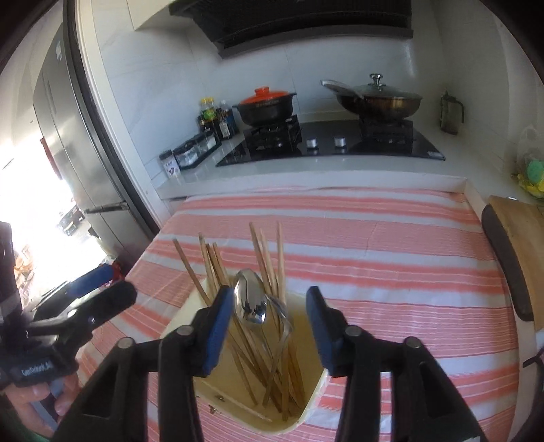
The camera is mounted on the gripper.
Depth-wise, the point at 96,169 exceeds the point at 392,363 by 0.597 m.
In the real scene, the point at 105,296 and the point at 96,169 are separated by 0.932 m, point to point.
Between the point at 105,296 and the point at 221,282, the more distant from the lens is the point at 221,282.
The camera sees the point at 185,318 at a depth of 0.203 m.
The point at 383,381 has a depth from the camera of 0.184 m.
